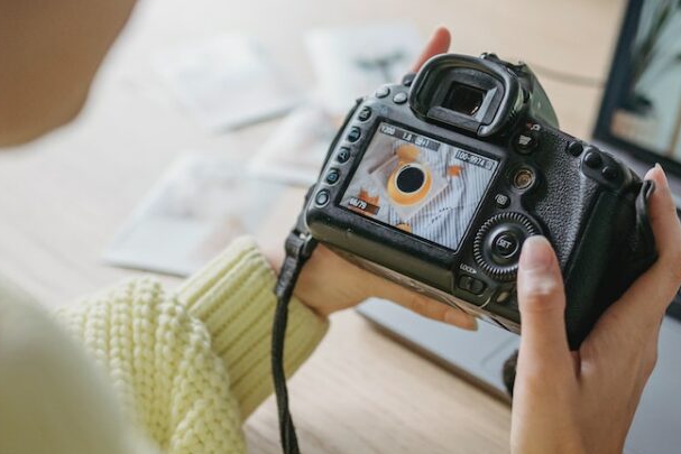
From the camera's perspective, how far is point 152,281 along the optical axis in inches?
27.9

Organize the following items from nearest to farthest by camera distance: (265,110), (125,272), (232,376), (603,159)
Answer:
(603,159) → (232,376) → (125,272) → (265,110)

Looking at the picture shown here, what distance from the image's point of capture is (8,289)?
460mm

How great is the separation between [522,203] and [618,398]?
0.12 m

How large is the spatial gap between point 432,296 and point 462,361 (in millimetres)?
89

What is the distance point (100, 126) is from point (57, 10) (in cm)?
62

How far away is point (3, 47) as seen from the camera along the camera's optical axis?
0.40 metres

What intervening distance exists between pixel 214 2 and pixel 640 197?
2.31 feet

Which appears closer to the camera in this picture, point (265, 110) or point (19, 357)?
point (19, 357)

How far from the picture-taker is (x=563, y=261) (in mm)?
577

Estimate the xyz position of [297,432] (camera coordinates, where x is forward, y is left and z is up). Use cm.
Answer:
(70, 3, -13)

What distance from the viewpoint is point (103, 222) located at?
2.92ft

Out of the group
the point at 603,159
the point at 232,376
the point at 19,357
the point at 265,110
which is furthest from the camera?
the point at 265,110

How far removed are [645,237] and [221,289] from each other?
27 cm

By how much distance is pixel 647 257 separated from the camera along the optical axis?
591 millimetres

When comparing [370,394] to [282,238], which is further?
[282,238]

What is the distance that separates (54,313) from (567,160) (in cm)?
33

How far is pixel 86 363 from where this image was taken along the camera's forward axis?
41cm

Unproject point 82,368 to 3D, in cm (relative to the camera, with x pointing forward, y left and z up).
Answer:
(40, 9, -5)

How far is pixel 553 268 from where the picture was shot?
0.57 metres

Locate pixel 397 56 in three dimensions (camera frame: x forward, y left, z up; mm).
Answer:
(1075, -55, 164)

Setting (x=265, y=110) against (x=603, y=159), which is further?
(x=265, y=110)

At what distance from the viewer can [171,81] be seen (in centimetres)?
106
